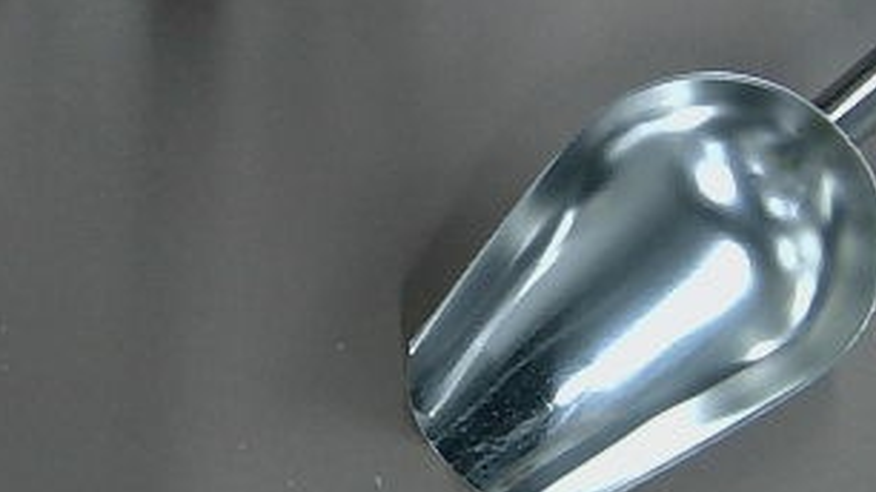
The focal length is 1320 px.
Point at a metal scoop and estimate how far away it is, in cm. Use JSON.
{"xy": [691, 261], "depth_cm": 39.6}
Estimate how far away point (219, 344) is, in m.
0.417
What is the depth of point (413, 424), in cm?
41.3
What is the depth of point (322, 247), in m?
0.423
